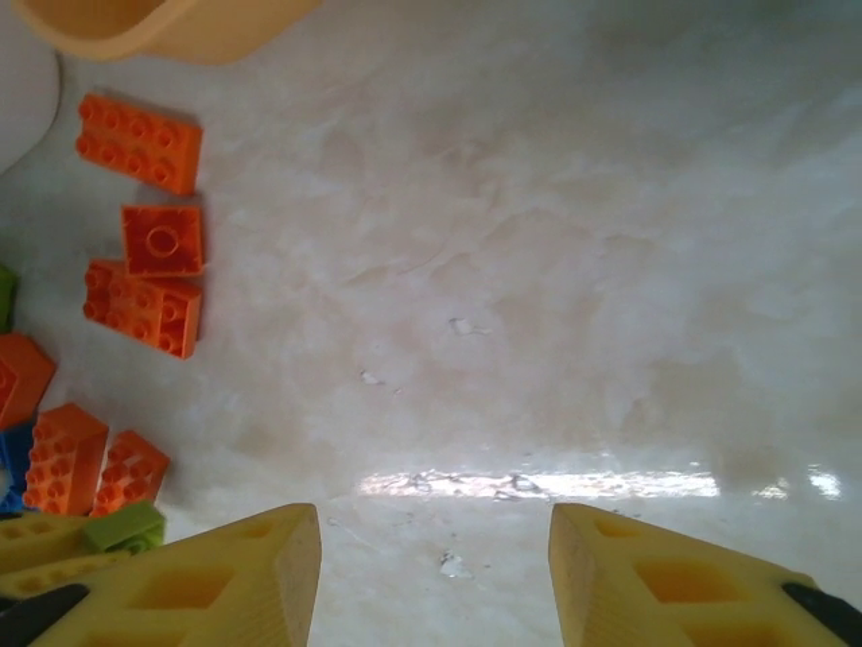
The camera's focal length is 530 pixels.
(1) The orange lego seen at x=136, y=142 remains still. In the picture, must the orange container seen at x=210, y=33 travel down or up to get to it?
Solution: down
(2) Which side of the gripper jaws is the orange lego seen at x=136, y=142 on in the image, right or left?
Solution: left
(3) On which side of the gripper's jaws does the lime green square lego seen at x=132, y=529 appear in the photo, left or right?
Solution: left
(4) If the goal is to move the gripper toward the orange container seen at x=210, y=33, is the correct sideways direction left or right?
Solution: left
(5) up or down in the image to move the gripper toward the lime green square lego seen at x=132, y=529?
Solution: down
